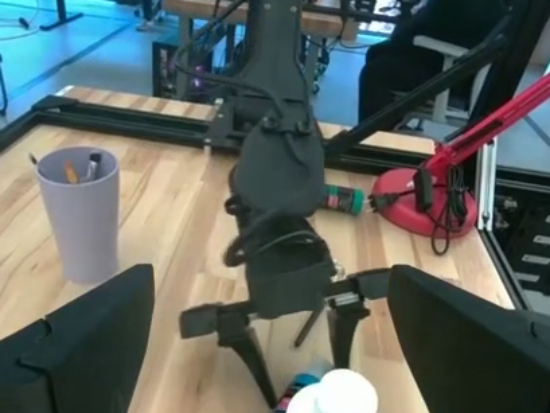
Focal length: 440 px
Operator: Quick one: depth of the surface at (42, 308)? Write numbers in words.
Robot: forty-two centimetres
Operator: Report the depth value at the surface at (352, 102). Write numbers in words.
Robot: three hundred four centimetres
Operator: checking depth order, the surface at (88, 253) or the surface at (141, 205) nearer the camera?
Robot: the surface at (88, 253)
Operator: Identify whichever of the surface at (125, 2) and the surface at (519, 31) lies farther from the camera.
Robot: the surface at (125, 2)
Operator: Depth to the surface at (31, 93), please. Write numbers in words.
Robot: two hundred seventy-two centimetres
